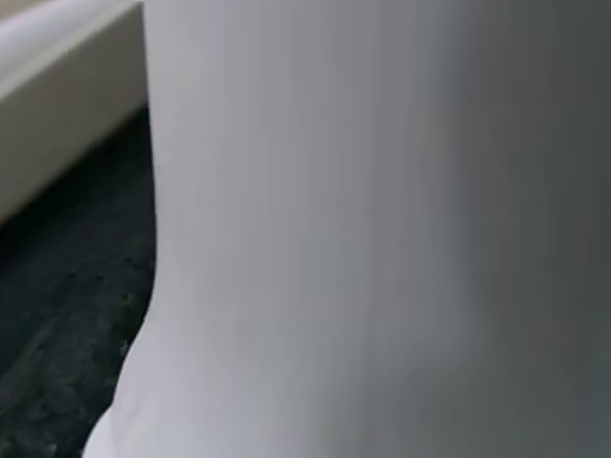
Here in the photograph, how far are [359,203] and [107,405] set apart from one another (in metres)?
0.030

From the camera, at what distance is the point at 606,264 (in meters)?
0.057

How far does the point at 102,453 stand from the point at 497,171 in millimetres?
41

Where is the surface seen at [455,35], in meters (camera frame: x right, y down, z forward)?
(0.011, -0.015, 0.050)

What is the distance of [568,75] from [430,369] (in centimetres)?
2.7

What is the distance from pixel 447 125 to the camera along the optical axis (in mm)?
52

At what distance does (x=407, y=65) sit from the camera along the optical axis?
0.052m

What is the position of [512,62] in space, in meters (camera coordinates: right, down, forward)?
(0.016, -0.013, 0.050)

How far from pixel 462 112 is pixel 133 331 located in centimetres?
3.8

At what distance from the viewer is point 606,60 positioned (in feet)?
0.165

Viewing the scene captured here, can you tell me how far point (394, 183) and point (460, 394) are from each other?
0.77 inches

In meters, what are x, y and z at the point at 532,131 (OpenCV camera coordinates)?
(0.018, -0.008, 0.052)

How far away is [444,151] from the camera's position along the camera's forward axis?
0.174ft

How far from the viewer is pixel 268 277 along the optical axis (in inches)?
2.41

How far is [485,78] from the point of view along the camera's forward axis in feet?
0.167

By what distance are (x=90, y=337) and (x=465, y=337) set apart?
3.6 centimetres

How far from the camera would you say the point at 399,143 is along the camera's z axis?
54 millimetres

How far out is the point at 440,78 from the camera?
2.02 inches
